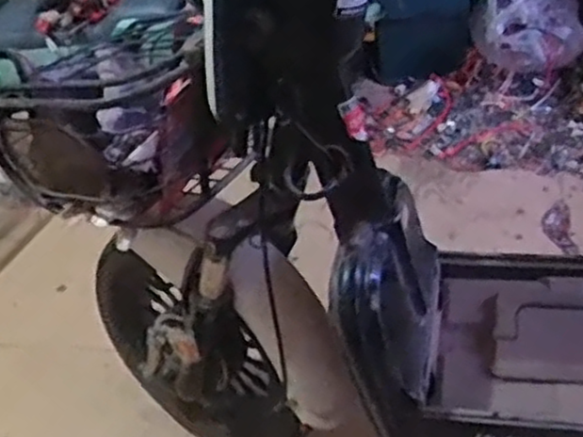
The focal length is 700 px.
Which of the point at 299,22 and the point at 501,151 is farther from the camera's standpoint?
the point at 501,151

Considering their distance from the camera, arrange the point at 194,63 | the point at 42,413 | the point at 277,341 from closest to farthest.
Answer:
the point at 194,63 → the point at 277,341 → the point at 42,413

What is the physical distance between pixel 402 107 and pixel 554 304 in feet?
2.852

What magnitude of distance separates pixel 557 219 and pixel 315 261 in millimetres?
473

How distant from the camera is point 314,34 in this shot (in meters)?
0.575

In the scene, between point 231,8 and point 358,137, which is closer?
point 231,8

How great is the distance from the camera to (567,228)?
4.319ft

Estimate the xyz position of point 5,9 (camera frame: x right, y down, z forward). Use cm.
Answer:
(-71.3, -53.6, 181.7)

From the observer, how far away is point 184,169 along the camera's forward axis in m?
0.768

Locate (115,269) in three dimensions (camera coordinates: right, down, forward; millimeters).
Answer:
(-238, 66, 1027)

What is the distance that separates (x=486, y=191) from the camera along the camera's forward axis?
4.713 ft

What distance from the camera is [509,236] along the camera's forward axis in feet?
4.360

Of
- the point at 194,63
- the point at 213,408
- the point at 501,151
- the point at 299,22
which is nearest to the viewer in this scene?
the point at 299,22

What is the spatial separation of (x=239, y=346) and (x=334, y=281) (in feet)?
0.938

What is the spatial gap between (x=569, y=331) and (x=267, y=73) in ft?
1.522

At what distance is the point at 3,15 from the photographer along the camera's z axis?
1.759 metres

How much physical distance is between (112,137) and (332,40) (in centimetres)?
25.8

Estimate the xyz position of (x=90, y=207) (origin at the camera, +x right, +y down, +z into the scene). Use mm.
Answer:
(-209, -16, 785)

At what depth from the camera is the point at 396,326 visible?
750mm

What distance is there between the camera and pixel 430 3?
1.632m

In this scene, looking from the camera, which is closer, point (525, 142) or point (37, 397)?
point (37, 397)

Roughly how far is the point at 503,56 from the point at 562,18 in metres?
0.170

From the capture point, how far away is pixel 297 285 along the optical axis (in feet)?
2.808
